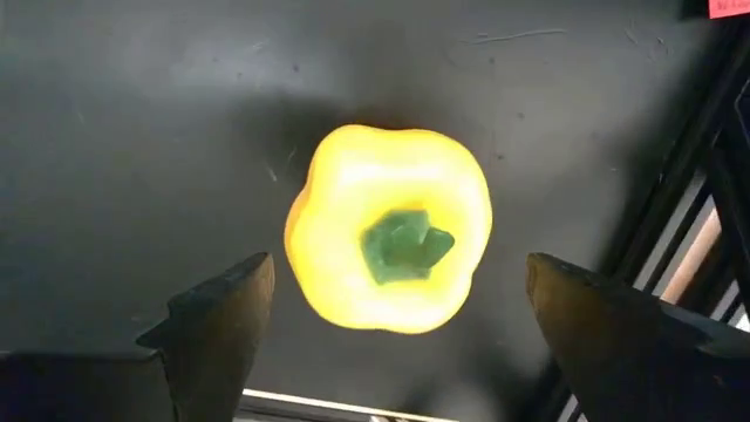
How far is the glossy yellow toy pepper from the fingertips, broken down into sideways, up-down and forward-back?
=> 0.5 cm to the left, then 0.5 cm up, then 2.2 cm forward
